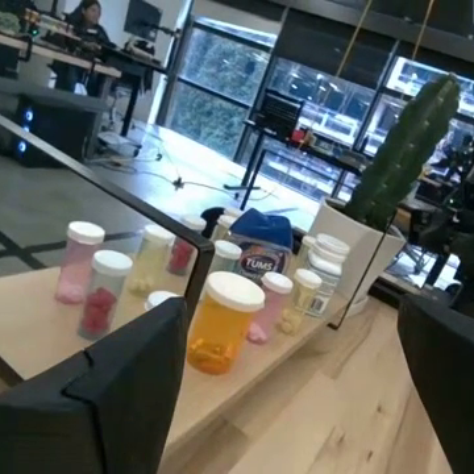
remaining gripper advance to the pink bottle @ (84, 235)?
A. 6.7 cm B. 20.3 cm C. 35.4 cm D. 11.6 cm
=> B.
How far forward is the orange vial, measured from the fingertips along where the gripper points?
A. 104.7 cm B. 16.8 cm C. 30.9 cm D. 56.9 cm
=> B.
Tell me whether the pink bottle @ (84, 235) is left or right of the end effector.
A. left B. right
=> A.
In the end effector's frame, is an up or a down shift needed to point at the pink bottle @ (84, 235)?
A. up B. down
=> B.
